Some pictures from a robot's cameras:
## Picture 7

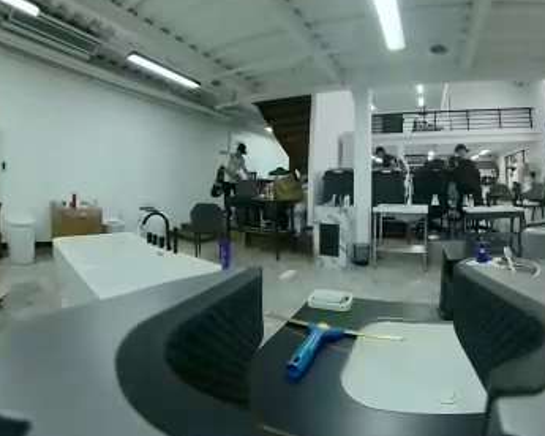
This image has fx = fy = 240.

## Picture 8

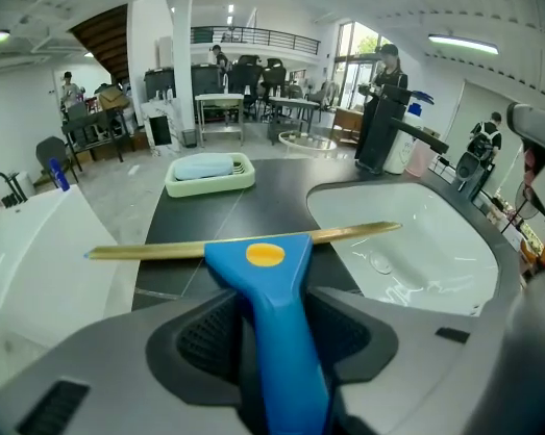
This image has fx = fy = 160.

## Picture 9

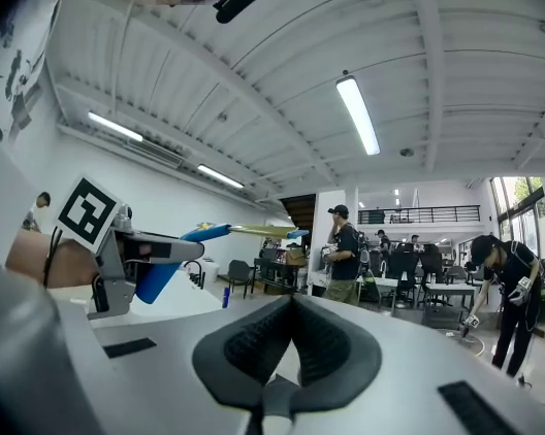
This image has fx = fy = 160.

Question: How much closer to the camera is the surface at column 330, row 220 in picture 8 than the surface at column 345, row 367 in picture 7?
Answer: 0.28 m

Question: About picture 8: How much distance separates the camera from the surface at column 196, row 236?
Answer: Approximately 0.16 m

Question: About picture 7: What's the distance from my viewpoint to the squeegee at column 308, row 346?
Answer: Approximately 0.54 m

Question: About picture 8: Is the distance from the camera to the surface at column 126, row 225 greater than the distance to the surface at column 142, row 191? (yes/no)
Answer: No

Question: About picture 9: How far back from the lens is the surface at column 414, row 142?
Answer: Approximately 1.76 m

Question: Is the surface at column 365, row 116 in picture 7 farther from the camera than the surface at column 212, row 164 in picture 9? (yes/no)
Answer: No

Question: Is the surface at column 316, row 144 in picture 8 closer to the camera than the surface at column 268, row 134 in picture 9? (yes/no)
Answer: Yes

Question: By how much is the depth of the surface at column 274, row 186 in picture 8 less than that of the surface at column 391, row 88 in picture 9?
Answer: 0.94 m

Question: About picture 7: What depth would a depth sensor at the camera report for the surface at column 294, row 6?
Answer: Approximately 1.96 m

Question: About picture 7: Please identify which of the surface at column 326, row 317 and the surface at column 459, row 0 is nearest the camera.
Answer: The surface at column 326, row 317

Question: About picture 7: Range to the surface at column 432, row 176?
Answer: Approximately 2.94 m

